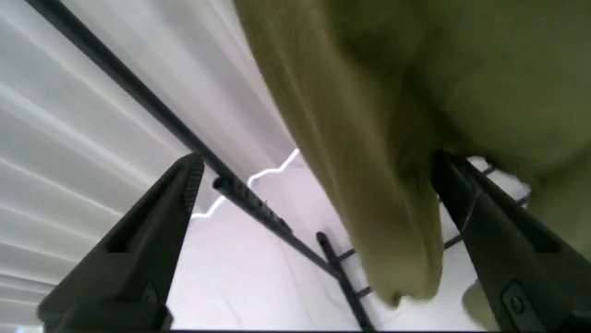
How far does the camera sit from the spot at (126, 117)? Give it in cm.
Answer: 100.4 cm
Estimate, in the real 3D scene, the distance from the spot at (126, 117) to the spot at (214, 46). Give it in cm.
Answer: 37.8 cm
Which one's further back, the spot at (206, 320) or the spot at (18, 94)?
Answer: the spot at (206, 320)
Tell me if the spot at (214, 46) is farther away than the spot at (66, 253).
Answer: no
From this vantage point, how far off is the spot at (241, 79)? Give it in cm.
Answer: 108.4 cm
how far away is the spot at (264, 277) from the camera in this shot
Give it in cm.
Answer: 119.3 cm
